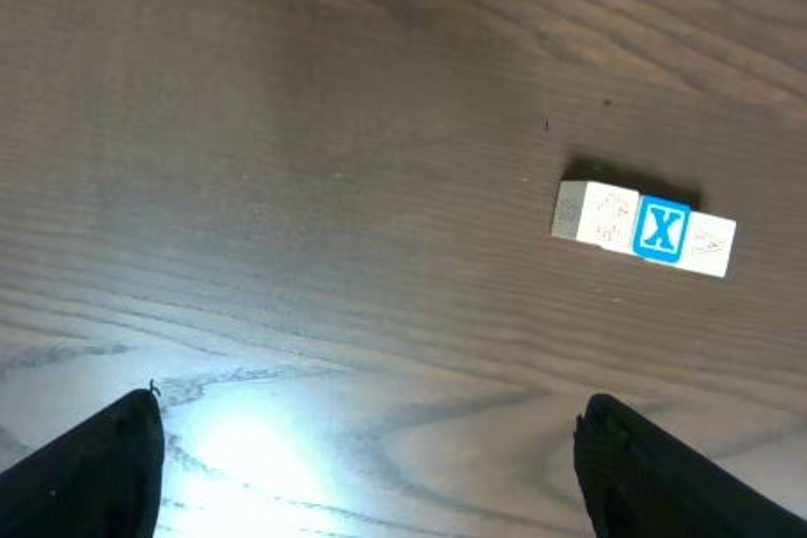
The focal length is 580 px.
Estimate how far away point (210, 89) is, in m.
0.278
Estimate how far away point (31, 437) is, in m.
0.271
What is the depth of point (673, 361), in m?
0.333
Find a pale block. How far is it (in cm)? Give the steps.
Pixel: (708, 245)
Endpoints: (699, 273), (713, 218)
Span in pixels = √((713 - 699)² + (273 - 218)²) = 57 px
True span ≈ 2.9 cm
Depth = focal length · true span / span in pixels = 580 · 2.9 / 57 = 29.5 cm
